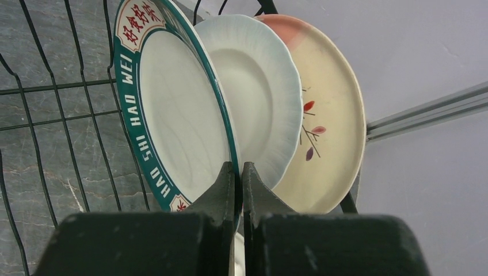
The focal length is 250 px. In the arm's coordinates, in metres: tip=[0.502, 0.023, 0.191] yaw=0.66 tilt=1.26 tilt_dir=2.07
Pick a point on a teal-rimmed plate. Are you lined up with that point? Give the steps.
Teal-rimmed plate: at (176, 116)
Where the gripper would land if lowered straight down: (202, 183)
Gap right in the image ≈ -0.027 m
Gap up in the image ≈ 0.053 m
Image right, in the arm's axes = (cos(yaw), sin(yaw)) = (cos(0.66), sin(0.66)) = (0.790, 0.613)
Image up, in the arm's axes = (-sin(yaw), cos(yaw)) = (-0.613, 0.790)
Move = gap right · image right + gap up · image up = -0.027 · (0.790, 0.613) + 0.053 · (-0.613, 0.790) = (-0.054, 0.025) m
New position = tip + move = (0.502, 0.023) + (-0.054, 0.025) = (0.448, 0.048) m
Distance to move = √((-0.054)² + 0.025²) = 0.060 m
Lined up (within 0.02 m)? 0.060 ≥ 0.02, so no
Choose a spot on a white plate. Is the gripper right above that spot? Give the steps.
White plate: at (248, 51)
Where the gripper would land if lowered straight down: (202, 183)
Gap right in the image ≈ 0.021 m
Gap up in the image ≈ 0.108 m
Image right, in the arm's axes = (cos(yaw), sin(yaw)) = (cos(0.66), sin(0.66)) = (0.790, 0.613)
Image up, in the arm's axes = (-sin(yaw), cos(yaw)) = (-0.613, 0.790)
Move = gap right · image right + gap up · image up = 0.021 · (0.790, 0.613) + 0.108 · (-0.613, 0.790) = (-0.050, 0.098) m
New position = tip + move = (0.502, 0.023) + (-0.050, 0.098) = (0.452, 0.121) m
Distance to move = √((-0.050)² + 0.098²) = 0.110 m
Lined up (within 0.02 m)? 0.110 ≥ 0.02, so no
